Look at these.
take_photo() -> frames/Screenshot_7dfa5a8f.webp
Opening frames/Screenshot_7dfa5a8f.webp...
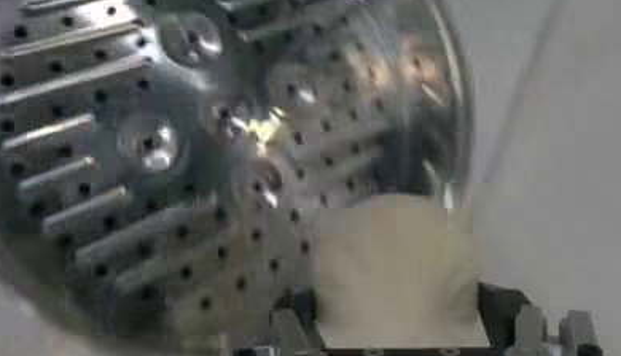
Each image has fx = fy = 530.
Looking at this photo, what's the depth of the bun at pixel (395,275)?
Looks like 8.8 in.

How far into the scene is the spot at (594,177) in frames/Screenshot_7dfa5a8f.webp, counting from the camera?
The depth is 19.0 in.

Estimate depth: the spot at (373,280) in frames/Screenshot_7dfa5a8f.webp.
That's 8.8 in.

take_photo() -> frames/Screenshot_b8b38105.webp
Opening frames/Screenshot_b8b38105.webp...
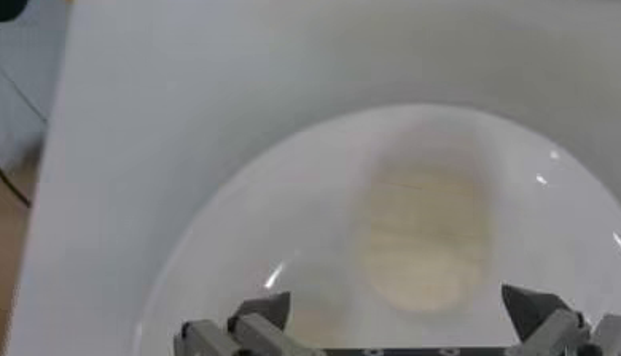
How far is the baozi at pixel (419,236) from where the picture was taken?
Its depth is about 12.0 in.

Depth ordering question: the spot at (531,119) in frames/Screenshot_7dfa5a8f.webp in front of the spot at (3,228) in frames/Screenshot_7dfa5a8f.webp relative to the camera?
Nope.

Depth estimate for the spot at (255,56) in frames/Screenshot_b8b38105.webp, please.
The spot at (255,56) in frames/Screenshot_b8b38105.webp sits about 12.2 in away.

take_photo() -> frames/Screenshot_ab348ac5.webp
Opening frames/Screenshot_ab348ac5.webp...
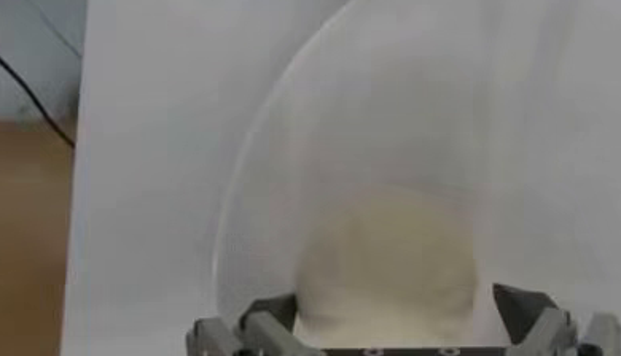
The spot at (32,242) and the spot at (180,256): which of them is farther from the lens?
That's the spot at (32,242).

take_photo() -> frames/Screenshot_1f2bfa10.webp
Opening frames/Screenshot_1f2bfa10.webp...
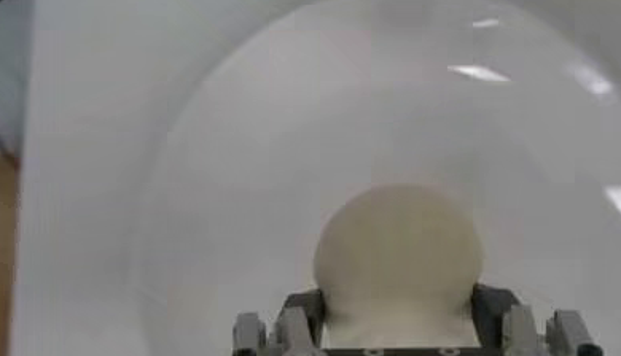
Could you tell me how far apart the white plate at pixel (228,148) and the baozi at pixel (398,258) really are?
About 4.9 in apart.

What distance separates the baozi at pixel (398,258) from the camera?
Roughly 8.8 in.

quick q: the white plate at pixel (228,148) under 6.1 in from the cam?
Nope.

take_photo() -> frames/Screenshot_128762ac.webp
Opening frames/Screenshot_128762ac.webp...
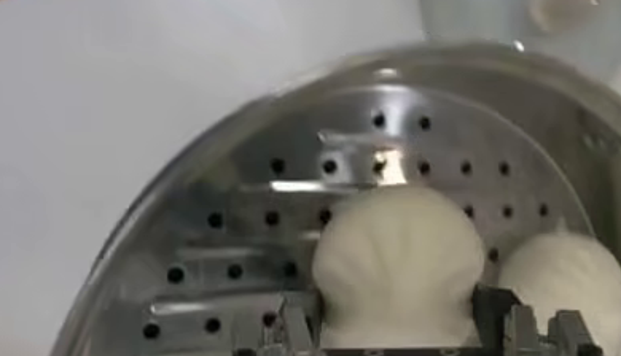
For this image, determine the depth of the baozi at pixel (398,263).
I'd estimate 8.7 in.

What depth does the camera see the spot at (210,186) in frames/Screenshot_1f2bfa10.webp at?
Maybe 11.9 in.

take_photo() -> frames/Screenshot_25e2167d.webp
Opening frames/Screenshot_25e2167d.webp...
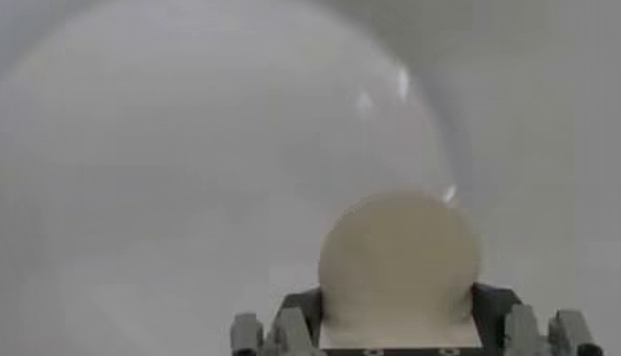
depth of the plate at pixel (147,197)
About 14.0 in.

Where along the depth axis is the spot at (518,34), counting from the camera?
Estimated at 16.0 in.

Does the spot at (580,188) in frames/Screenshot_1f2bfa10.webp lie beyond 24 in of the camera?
Nope.

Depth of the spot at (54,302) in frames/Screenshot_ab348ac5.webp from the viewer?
Roughly 42.1 in.

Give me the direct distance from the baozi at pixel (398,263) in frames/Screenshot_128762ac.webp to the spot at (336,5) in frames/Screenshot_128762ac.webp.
I get 9.9 in.

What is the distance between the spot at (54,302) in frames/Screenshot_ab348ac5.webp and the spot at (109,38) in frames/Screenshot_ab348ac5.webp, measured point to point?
That's roughly 37.8 in.

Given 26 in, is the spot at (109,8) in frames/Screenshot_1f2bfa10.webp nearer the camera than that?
Yep.

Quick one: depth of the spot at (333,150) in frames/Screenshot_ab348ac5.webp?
The camera is 9.3 in from the spot at (333,150) in frames/Screenshot_ab348ac5.webp.

